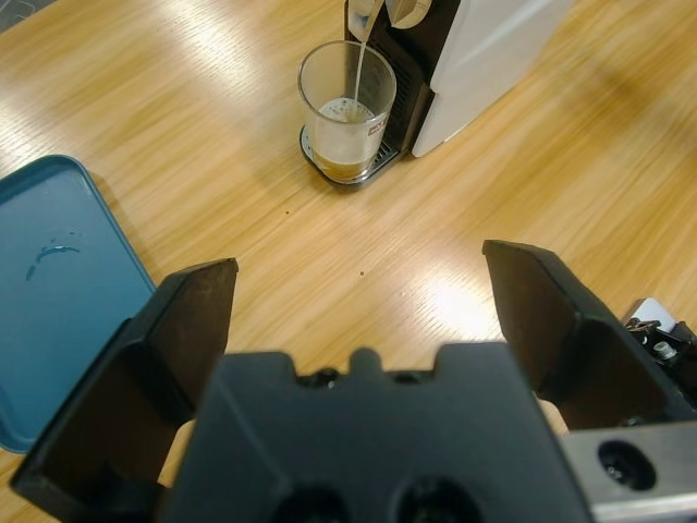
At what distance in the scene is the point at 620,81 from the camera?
401 mm

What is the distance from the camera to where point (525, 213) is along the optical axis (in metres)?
0.35

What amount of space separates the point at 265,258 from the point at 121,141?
19.0cm

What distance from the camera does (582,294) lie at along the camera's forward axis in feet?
0.26

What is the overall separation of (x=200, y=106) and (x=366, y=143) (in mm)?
200

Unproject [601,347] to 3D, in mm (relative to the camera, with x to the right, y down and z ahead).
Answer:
(55, 14, 72)

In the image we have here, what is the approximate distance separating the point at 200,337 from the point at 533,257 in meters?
0.10

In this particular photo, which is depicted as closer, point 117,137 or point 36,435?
point 36,435

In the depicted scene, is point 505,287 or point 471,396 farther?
point 505,287

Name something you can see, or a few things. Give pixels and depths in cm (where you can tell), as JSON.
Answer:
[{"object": "coffee", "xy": [343, 166], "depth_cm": 28.9}, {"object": "glass", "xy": [346, 109]}]

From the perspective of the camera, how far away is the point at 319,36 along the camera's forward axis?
369 mm

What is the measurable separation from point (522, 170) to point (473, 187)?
6.4 centimetres

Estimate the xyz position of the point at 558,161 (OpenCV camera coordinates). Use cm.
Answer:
(23.1, -13.8, 36.7)

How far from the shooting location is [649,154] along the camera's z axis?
38.3 cm

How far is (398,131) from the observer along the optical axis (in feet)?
0.99

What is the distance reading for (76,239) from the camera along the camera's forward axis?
0.30m

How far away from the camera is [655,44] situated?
422 millimetres

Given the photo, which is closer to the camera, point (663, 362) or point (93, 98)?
point (663, 362)
